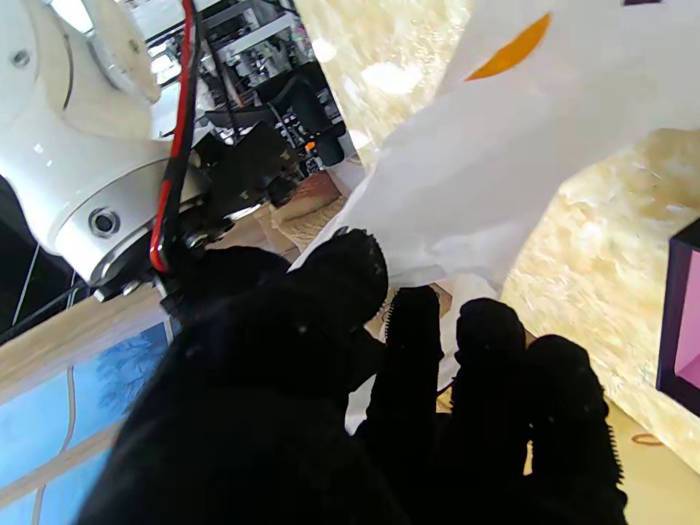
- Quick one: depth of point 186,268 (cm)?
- 18.9 centimeters
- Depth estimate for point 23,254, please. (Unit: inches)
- 156.6 inches
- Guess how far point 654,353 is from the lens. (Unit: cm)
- 35.0 centimeters
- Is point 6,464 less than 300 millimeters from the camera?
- no
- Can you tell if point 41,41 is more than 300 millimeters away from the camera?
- no
